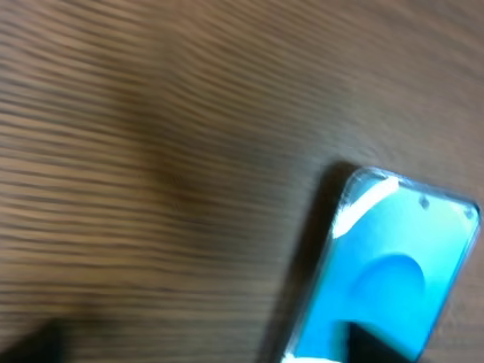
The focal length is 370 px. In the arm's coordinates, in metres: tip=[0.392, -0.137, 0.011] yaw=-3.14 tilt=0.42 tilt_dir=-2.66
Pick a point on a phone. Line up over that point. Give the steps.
Phone: at (401, 234)
Going straight down, the gripper lands at: (180, 297)
Gap right in the picture: about 0.081 m
Gap up in the picture: about 0.014 m
Picture right, in the arm's axes = (cos(yaw), sin(yaw)) = (cos(-3.14), sin(-3.14)) = (-1.000, -0.002)
Picture up, in the arm's axes = (-sin(yaw), cos(yaw)) = (0.002, -1.000)
Move = gap right * picture right + gap up * picture up = 0.081 * (-1.000, -0.002) + 0.014 * (0.002, -1.000) = (-0.081, -0.014) m
Target = tip + move = (0.392, -0.137) + (-0.081, -0.014) = (0.311, -0.151) m
Length of the move = sqrt((-0.081)^2 + (-0.014)^2) = 0.082 m
Lined up to begin with (within 0.02 m)? 0.082 >= 0.02, so no
